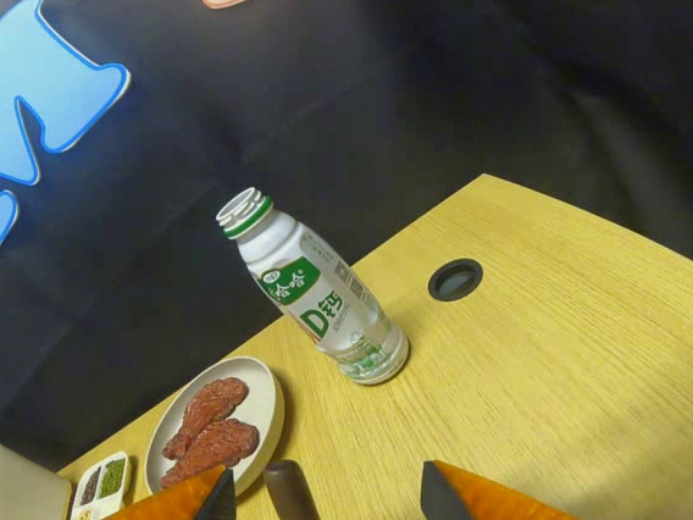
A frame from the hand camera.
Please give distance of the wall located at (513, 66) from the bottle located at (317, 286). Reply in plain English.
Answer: Just about 501 mm.
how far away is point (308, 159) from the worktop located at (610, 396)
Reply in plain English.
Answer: approx 425 mm
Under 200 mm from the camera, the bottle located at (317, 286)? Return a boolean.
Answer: False
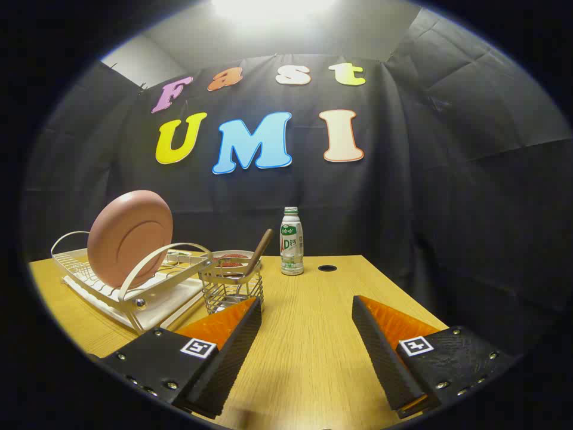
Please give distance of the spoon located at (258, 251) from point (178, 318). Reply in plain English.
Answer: Just about 188 mm.
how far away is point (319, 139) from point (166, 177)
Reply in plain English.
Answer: approx 723 mm
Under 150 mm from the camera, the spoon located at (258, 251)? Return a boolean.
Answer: False
